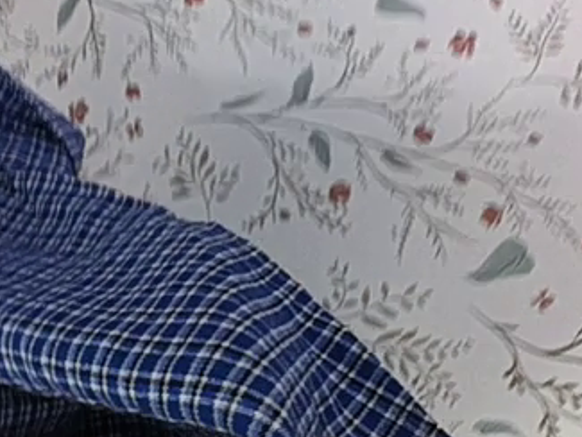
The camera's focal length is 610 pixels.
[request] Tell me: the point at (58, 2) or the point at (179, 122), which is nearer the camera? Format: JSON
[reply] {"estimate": "point at (179, 122)"}
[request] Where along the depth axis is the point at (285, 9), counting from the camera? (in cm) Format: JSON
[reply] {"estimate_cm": 35.2}
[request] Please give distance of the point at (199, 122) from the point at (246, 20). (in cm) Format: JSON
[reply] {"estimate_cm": 7.2}
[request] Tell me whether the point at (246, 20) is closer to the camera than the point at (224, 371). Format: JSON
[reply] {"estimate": false}
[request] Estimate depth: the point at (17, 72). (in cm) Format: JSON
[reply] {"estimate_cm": 38.3}
